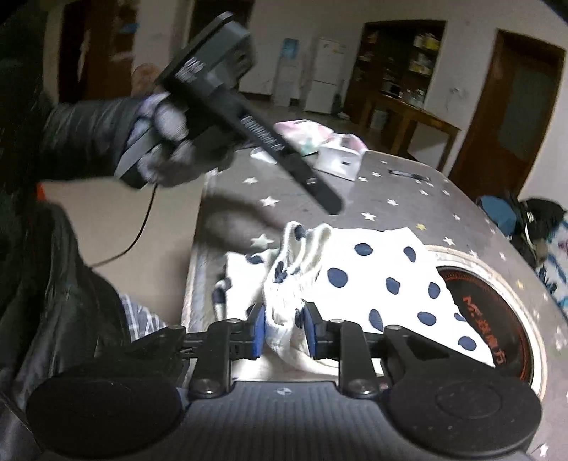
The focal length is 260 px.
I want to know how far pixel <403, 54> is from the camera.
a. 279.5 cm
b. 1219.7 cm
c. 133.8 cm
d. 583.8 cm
a

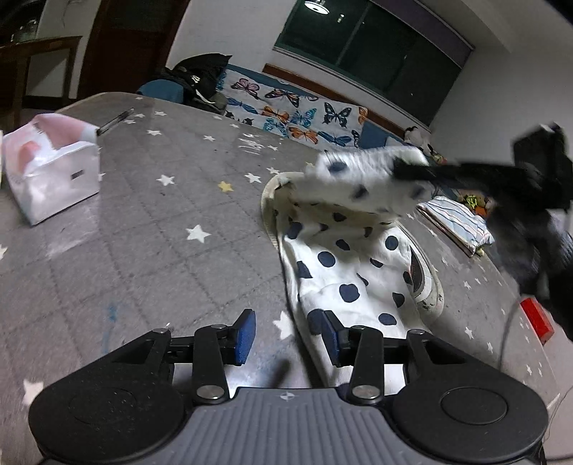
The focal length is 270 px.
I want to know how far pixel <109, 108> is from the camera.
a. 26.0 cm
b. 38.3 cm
b

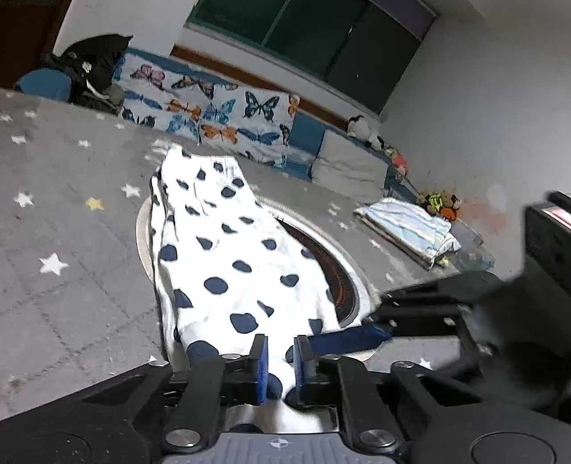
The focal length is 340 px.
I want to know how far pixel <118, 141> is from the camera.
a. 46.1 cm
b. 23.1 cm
a

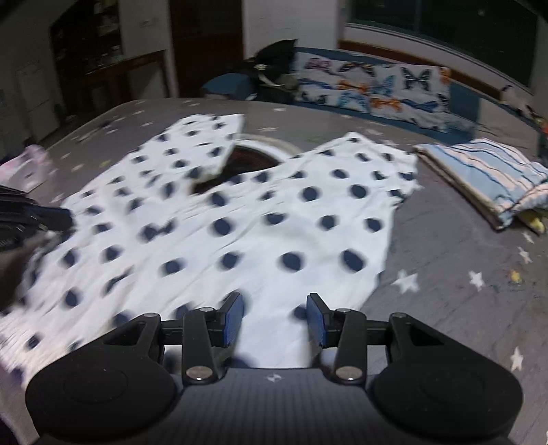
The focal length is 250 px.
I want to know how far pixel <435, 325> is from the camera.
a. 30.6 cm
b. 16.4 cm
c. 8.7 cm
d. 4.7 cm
b

